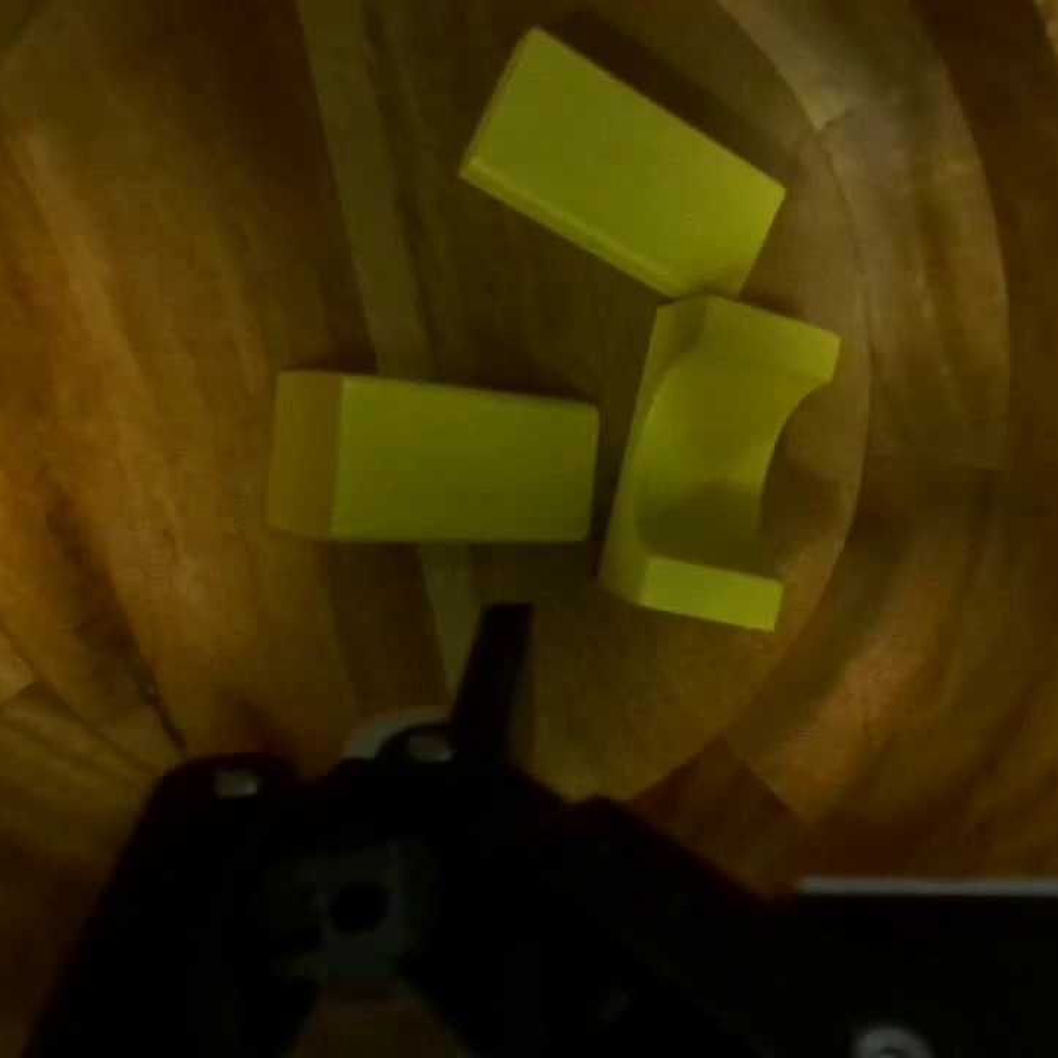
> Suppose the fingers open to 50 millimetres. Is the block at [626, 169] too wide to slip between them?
No
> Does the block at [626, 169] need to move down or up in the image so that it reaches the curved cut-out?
Down
